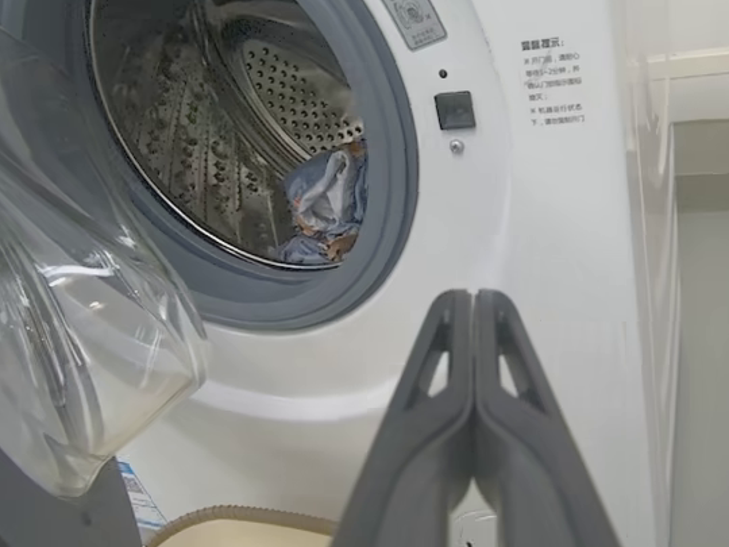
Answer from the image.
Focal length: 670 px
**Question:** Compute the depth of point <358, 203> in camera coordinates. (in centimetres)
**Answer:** 59.9 centimetres

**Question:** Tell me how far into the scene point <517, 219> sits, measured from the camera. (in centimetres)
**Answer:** 38.4 centimetres

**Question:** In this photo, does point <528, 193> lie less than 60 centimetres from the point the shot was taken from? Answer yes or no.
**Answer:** yes

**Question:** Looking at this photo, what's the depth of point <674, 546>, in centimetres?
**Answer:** 60.2 centimetres

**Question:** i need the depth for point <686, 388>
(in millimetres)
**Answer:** 753 millimetres

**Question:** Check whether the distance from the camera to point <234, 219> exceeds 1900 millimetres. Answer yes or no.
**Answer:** no

